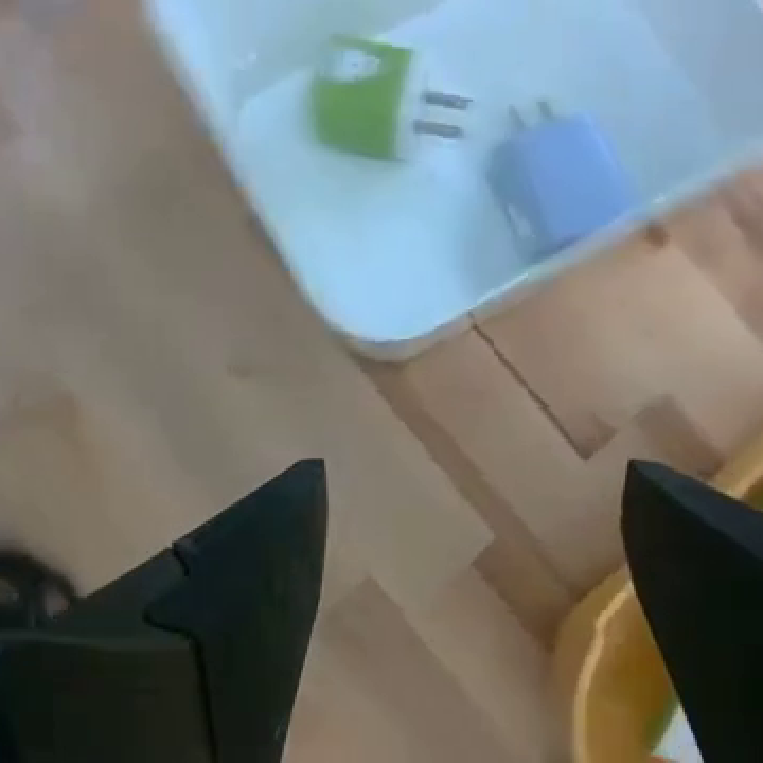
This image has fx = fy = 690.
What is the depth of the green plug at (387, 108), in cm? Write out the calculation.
Real span ≈ 3.9 cm
Endpoints: (376, 157), (401, 47)
Span in the image = sqrt((401 - 376)^2 + (157 - 47)^2) = 113 px
Distance = focal length * real span / span in the image = 690 * 3.9 / 113 = 23.8 cm
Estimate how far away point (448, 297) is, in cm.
26.4
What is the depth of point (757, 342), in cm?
27.5
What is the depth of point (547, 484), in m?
0.259
